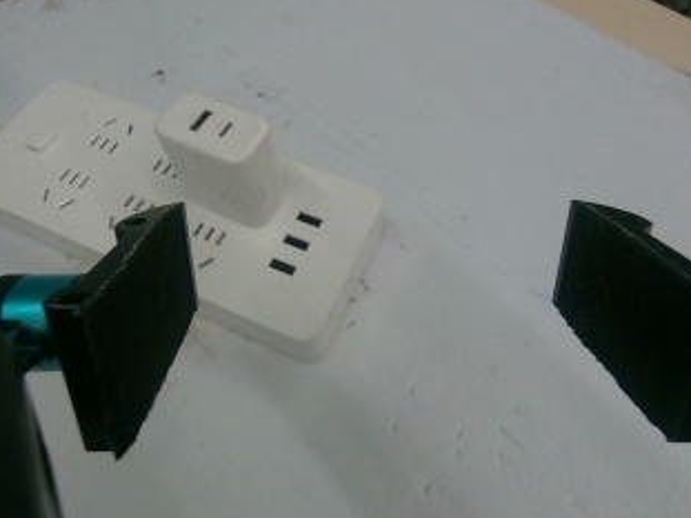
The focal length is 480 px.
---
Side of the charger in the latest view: left.
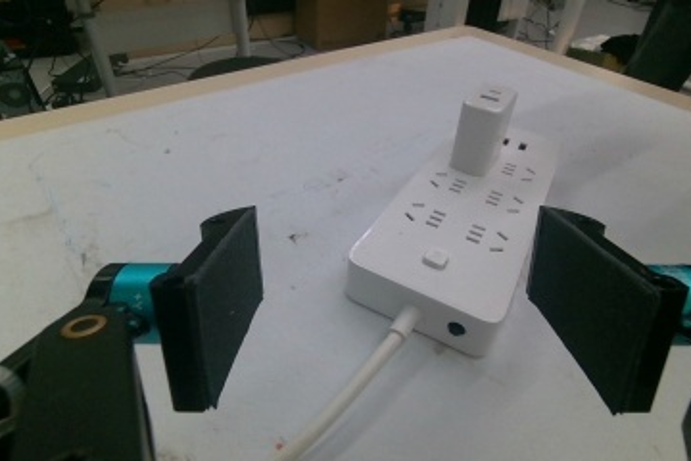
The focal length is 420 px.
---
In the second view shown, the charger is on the right.
